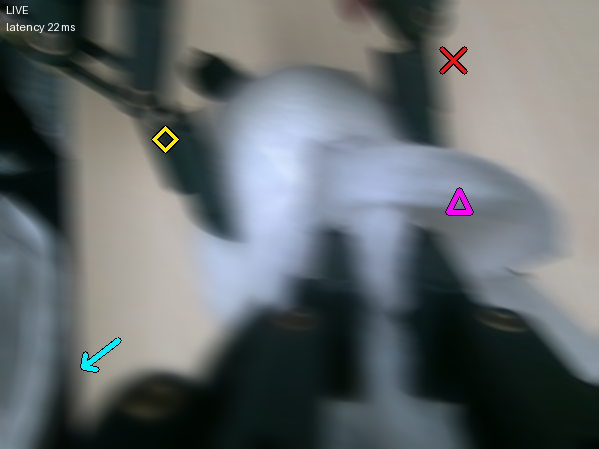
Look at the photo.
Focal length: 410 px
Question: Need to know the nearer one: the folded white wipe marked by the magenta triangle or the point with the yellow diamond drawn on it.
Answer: folded white wipe marked by the magenta triangle

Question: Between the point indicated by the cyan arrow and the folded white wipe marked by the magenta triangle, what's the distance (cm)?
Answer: 23.6

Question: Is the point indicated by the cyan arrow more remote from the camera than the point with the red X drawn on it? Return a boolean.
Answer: False

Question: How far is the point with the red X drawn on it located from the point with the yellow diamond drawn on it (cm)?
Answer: 23.9

